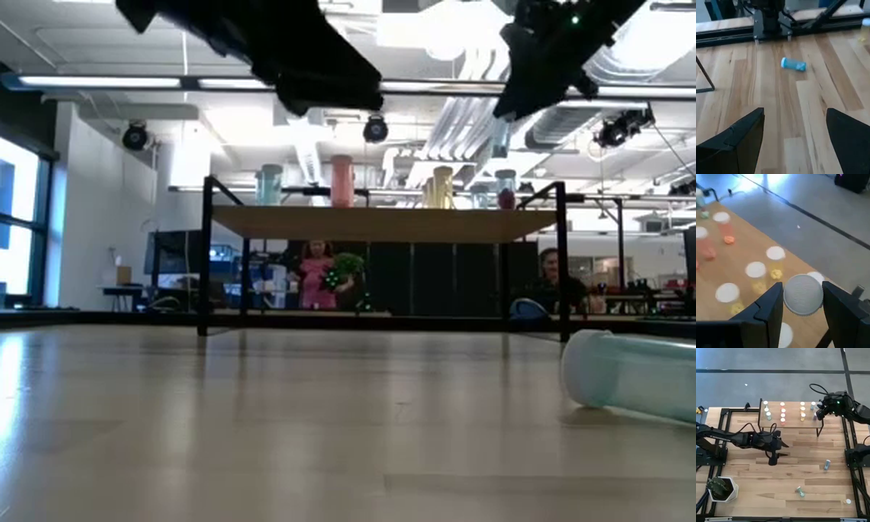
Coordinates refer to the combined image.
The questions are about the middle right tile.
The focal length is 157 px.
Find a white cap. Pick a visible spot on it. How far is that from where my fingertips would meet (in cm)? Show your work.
Where the fingertips would meet: pixel (805, 288), depth ≈ 10.9 cm
White cap: pixel (801, 295), depth ≈ 9.7 cm
Forward = object depth − fingertip depth = 9.7 − 10.9 = -1.2 cm
Right of the fingertips ≈ -0.3 cm
Down from the fingertips ≈ 0.2 cm
Straight-line distance = √(forward² + right² + down²) = √((-1.2)² + (-0.3)² + 0.2²) = 1.3 cm
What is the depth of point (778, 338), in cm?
8.5
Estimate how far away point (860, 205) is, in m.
2.244
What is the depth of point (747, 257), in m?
0.299
